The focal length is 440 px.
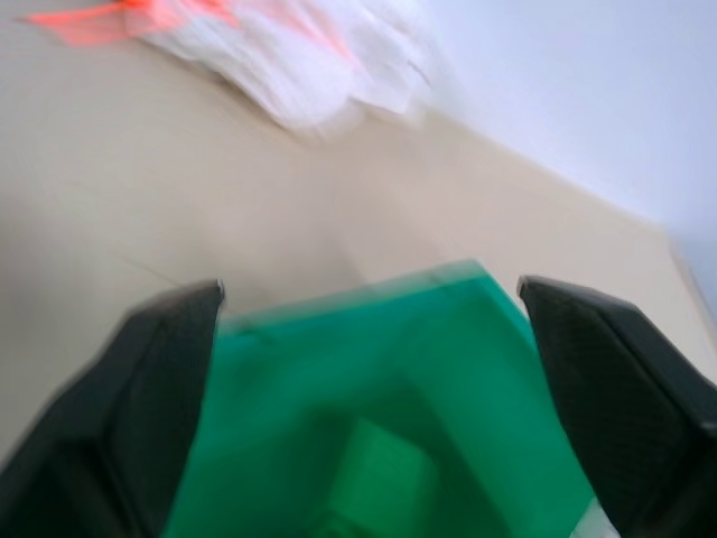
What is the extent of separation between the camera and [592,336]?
0.073 m

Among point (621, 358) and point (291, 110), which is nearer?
point (621, 358)

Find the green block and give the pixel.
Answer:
(376, 471)

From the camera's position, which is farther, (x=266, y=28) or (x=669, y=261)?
(x=669, y=261)

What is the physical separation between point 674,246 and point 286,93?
51.2cm

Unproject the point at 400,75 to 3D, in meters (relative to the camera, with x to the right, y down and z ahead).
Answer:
(0.043, -0.178, 0.413)

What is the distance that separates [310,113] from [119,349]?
0.346 meters

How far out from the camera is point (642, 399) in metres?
0.062

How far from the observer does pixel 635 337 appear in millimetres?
67

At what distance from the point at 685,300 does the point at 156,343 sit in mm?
560

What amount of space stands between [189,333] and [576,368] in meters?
0.070

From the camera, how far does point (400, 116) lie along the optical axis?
1.349 feet

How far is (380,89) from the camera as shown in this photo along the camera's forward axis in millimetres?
401

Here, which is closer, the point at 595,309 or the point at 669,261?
the point at 595,309

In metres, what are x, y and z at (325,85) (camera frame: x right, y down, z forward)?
(-0.025, -0.156, 0.381)

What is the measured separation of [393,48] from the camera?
1.341 ft

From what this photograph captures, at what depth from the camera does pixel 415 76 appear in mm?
422

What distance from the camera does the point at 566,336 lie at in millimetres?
82
